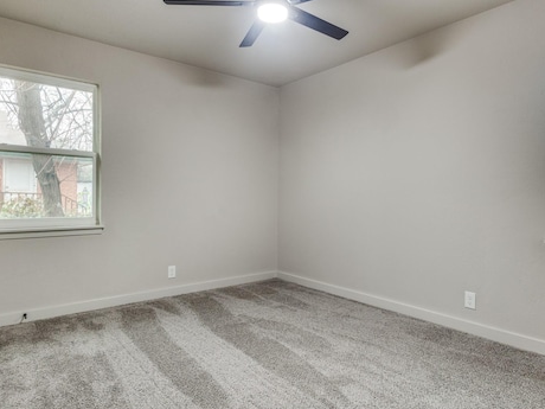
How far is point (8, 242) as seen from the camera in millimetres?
3102

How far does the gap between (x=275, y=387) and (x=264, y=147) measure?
10.3ft

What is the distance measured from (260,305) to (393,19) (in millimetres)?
2827

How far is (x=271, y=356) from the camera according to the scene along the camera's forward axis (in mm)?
2539

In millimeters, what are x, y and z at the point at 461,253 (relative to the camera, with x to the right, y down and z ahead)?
(1552, 397, 2986)

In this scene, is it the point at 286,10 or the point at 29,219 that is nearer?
the point at 286,10

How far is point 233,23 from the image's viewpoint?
3032 millimetres

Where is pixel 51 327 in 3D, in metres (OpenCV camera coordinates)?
(-1.79, 0.99, 3.05)

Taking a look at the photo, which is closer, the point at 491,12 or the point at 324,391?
the point at 324,391

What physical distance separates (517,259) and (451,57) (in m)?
1.69

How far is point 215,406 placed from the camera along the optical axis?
1.94 meters

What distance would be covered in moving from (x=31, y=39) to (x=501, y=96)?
12.6ft

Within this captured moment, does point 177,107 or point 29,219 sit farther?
point 177,107

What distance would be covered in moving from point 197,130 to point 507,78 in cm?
299

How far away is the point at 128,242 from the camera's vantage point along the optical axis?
3.71 meters

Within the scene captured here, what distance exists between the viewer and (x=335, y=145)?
4.04 m

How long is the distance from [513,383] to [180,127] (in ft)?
11.8

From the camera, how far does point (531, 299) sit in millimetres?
2597

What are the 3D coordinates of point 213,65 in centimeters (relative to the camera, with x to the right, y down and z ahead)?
(-65, -153, 405)

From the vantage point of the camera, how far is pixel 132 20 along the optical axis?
9.89 feet

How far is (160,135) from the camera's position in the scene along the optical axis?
3872 millimetres

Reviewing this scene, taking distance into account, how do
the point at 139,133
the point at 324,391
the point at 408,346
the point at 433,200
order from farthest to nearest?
the point at 139,133 > the point at 433,200 > the point at 408,346 > the point at 324,391

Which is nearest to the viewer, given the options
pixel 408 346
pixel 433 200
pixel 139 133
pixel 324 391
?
pixel 324 391
